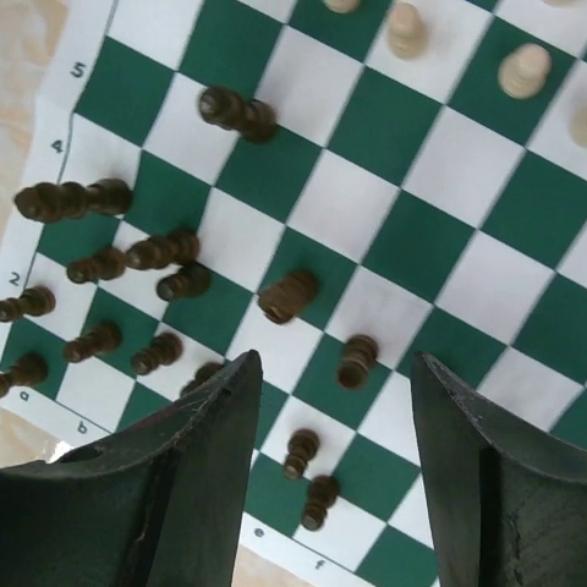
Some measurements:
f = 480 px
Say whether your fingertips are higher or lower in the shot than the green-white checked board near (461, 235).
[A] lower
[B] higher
A

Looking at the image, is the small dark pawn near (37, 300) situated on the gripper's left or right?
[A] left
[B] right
A

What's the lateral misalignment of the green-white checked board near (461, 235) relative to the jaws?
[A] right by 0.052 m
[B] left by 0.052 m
A

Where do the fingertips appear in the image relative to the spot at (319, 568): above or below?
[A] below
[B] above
B

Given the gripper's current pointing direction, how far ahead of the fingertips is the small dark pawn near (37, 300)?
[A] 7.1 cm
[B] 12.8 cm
A

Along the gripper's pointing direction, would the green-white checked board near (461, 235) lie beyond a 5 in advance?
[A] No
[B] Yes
A

